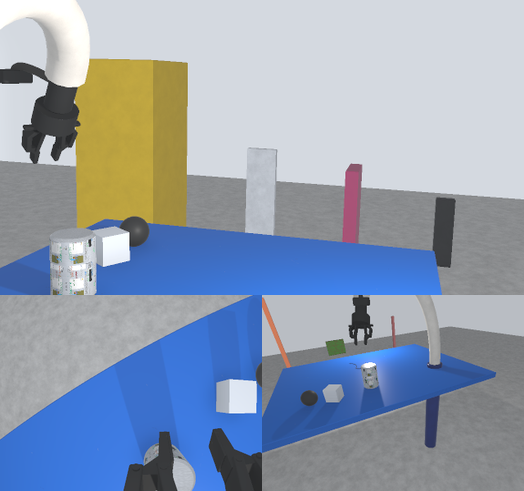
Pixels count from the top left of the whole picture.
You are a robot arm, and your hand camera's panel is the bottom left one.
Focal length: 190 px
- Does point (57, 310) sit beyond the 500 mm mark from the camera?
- Yes
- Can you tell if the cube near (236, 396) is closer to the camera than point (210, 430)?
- Yes
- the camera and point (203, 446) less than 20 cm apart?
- No
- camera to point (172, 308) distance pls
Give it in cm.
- 102.9 cm
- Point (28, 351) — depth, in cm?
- 106.3 cm
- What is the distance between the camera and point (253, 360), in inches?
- 13.7 in
